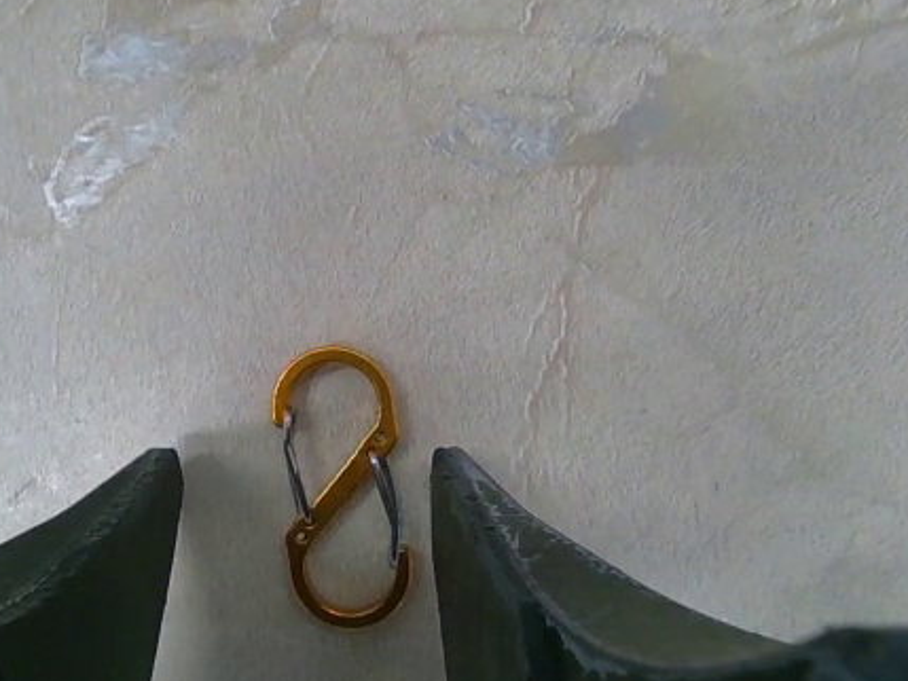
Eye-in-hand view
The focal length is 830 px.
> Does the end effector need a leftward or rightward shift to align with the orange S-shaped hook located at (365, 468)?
Right
